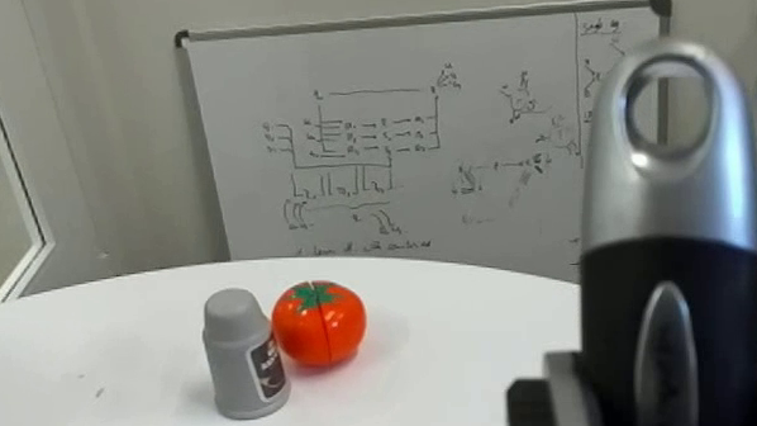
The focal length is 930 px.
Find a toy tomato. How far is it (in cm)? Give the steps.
Location: (319, 315)
Edges: (318, 280), (318, 365)
Size in the image = 365 - 280 = 85 px
Physical size ≈ 5.4 cm
Depth = focal length · physical size / size in the image = 930 · 5.4 / 85 = 59.1 cm
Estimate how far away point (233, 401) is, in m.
0.551
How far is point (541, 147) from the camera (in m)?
2.034
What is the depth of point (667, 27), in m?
1.894
